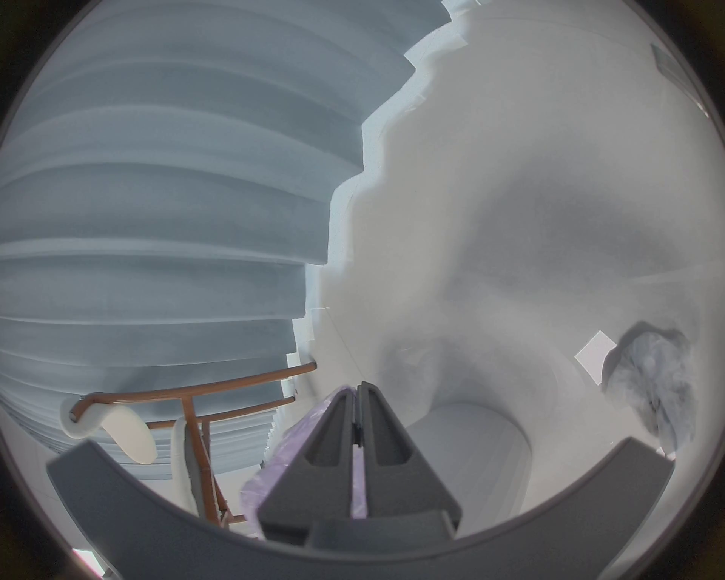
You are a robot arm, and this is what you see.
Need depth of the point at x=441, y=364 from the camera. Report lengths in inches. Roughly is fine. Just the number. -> 10
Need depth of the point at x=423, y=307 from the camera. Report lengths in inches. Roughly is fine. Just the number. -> 12
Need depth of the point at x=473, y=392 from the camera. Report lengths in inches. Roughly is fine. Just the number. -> 9
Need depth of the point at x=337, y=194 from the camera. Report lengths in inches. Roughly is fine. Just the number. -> 18
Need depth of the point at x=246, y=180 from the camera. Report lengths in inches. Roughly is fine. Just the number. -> 12
